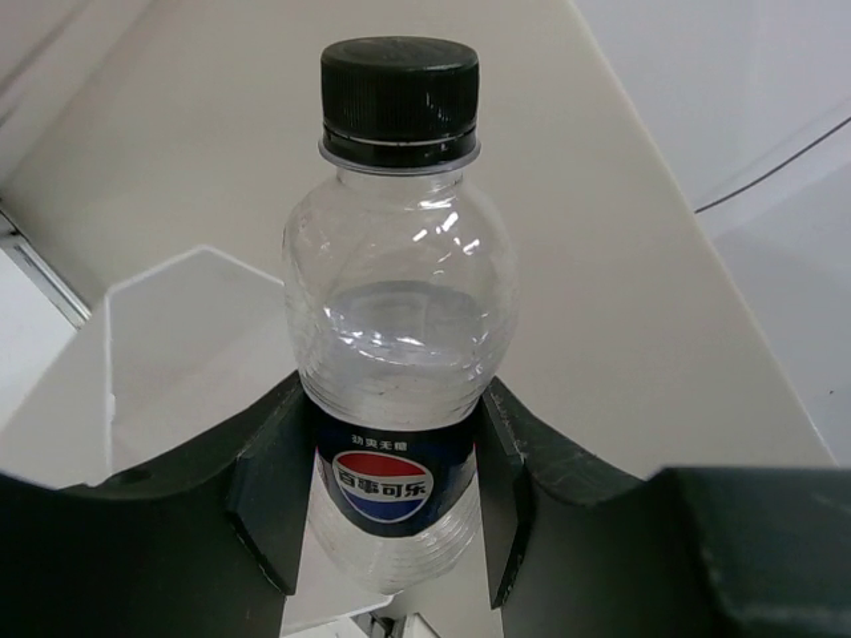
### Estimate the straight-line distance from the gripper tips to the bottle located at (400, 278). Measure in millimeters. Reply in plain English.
Estimated at 52mm.

